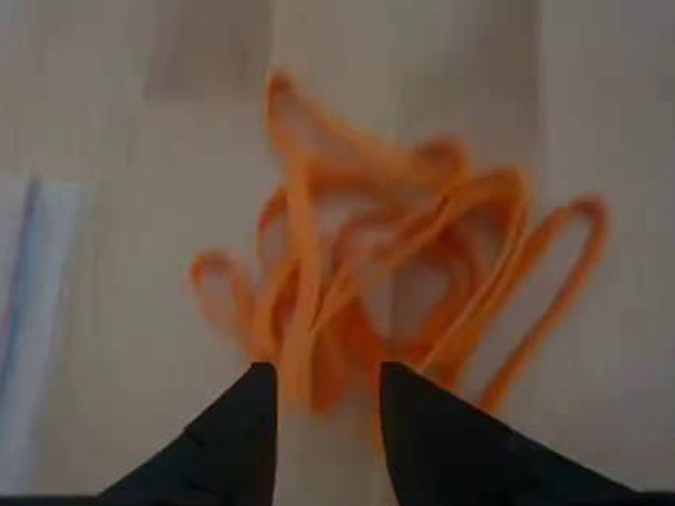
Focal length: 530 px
how much left or right till im lined up with the narrow orange strip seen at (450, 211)
In centimetres, please. Roughly is fine. Answer in JSON. Use signs: + is right.

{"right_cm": 4}

How much reach is still needed along the approach axis to get level with the narrow orange strip (centimetres)? Roughly is fine. Answer in JSON.

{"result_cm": 5}

vertical distance from gripper axis to the narrow orange strip (tool frame) (centimetres)? Roughly is fine. Answer in JSON. Use signs: + is down.

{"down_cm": -3}

